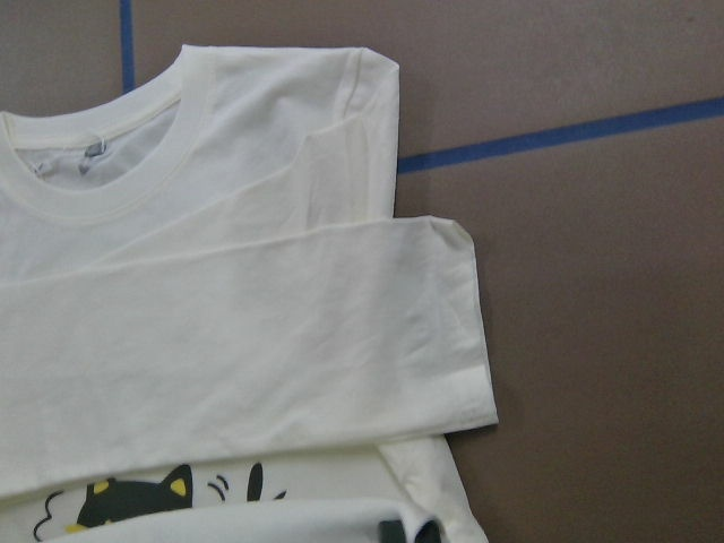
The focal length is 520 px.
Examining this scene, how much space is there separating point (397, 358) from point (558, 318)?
0.301 ft

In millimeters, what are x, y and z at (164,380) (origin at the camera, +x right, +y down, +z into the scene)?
(-129, 72, 339)

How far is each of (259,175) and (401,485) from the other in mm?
208

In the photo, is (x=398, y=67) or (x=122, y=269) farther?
(x=122, y=269)

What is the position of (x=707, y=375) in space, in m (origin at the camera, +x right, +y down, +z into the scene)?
(0.174, 0.053, 0.264)

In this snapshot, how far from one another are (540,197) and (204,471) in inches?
10.30

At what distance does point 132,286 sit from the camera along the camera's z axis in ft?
1.159

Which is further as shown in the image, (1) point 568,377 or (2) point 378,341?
(2) point 378,341

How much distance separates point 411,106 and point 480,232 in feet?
0.295

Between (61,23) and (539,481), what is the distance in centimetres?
46.5

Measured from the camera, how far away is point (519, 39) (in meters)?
0.310

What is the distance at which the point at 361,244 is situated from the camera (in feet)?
1.030

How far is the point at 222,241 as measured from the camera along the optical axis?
1.112 ft

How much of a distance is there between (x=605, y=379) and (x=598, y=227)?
8.1 centimetres

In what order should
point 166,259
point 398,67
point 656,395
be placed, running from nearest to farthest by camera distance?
1. point 656,395
2. point 398,67
3. point 166,259

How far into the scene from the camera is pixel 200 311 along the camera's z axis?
0.337 meters

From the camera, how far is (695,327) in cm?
26.8

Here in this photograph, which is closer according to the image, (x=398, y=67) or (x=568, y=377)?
(x=568, y=377)

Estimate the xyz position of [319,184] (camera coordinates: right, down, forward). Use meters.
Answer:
(-0.027, -0.053, 0.326)

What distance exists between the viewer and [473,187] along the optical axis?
0.307 m

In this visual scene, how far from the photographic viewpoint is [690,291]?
0.271 meters

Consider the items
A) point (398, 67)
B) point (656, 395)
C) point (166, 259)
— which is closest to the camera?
point (656, 395)

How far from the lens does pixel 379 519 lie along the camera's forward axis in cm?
21.6
